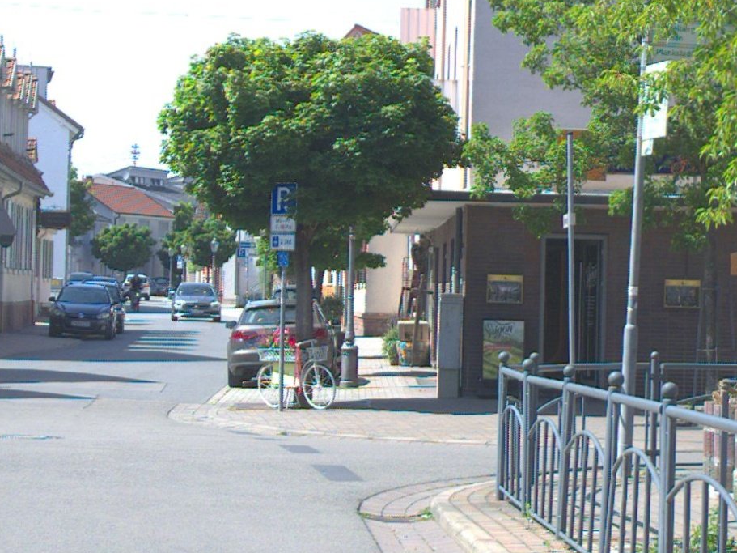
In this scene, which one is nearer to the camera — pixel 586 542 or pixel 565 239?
pixel 586 542

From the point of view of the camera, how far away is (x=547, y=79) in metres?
39.5

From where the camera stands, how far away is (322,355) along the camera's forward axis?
37330mm

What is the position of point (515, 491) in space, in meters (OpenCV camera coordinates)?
(1.12, 1.62, 21.14)

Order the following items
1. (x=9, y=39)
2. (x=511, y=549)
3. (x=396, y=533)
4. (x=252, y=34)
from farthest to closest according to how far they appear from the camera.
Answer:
(x=9, y=39)
(x=252, y=34)
(x=396, y=533)
(x=511, y=549)

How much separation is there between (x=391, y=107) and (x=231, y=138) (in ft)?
7.68

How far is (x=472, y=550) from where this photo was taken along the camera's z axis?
1671 centimetres

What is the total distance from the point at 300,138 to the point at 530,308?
5.18 m

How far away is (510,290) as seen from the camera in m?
39.4

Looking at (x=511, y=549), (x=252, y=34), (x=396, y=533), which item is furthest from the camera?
(x=252, y=34)

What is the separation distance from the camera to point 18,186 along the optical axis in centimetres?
7462

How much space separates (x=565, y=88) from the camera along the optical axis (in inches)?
1556

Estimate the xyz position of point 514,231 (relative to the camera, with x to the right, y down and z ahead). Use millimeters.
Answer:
(2084, -643, 39477)

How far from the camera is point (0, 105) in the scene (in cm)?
6838

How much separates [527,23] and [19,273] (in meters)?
43.2

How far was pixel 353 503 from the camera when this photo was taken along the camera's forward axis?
20.1m

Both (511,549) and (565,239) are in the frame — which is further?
(565,239)

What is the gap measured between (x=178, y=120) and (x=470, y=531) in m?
20.4

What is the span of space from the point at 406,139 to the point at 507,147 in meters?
2.18

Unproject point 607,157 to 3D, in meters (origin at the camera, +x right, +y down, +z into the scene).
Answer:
(2.84, -1.40, 32.96)

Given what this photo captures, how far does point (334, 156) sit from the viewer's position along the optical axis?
119 ft

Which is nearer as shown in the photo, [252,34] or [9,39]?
[252,34]

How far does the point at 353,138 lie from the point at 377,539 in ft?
64.1
